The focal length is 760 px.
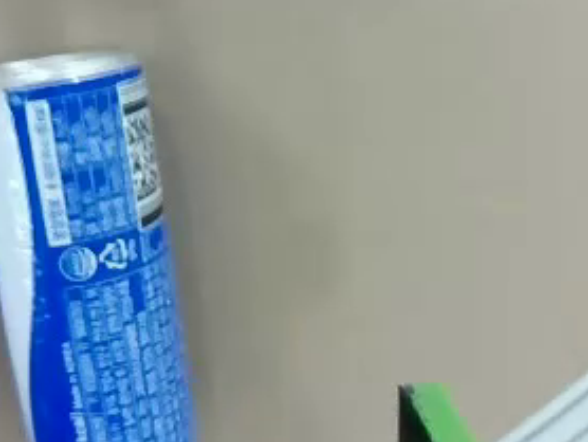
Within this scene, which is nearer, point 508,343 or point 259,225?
point 259,225

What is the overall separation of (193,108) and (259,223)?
0.149 feet

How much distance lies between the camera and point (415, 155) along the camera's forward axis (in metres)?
0.27

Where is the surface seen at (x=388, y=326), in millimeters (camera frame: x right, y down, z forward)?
(36, 40, 287)

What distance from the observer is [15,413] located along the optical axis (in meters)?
0.25

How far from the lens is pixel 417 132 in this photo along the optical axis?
272 millimetres

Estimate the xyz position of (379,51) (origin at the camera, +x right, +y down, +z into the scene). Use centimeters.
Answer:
(3.1, -5.8, 26.1)

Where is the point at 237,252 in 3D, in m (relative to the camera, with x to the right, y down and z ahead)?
(-0.019, 0.011, 0.261)

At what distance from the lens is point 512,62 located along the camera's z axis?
0.28m

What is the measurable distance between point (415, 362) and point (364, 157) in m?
0.09

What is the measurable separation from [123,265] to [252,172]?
81 mm

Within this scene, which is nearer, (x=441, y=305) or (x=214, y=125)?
(x=214, y=125)

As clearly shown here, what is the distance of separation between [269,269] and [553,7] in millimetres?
148

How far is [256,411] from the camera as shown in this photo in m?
0.28

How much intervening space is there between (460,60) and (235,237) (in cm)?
10.3

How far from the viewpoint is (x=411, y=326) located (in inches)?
11.43

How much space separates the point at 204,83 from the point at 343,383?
12.5cm

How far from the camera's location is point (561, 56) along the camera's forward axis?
284mm

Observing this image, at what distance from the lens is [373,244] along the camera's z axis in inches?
10.89

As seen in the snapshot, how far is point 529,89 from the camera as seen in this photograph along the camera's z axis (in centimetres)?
28.3
